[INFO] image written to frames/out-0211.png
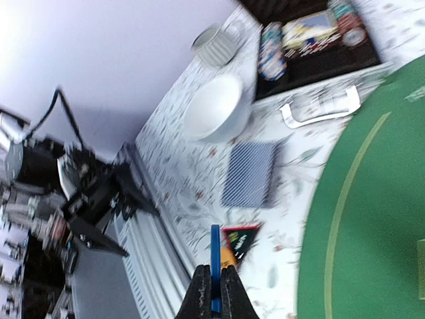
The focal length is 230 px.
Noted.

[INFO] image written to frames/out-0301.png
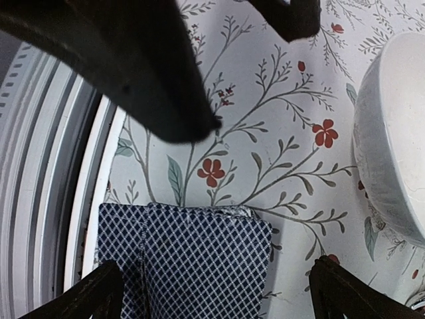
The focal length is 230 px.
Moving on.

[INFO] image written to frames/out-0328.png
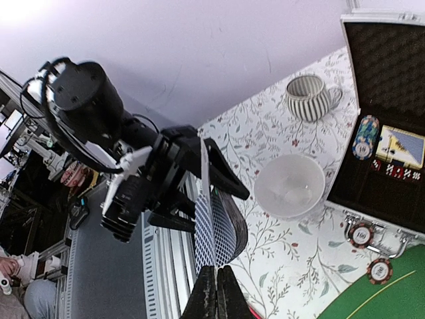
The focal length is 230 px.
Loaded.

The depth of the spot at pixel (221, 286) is 8 centimeters.
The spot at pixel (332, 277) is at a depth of 28 centimeters.
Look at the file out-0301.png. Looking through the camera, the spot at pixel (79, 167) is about 16 centimeters away.
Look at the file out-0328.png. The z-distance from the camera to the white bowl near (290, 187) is 39 centimeters.
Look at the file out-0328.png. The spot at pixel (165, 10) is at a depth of 49 centimeters.
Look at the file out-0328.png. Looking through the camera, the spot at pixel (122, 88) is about 61 centimeters away.
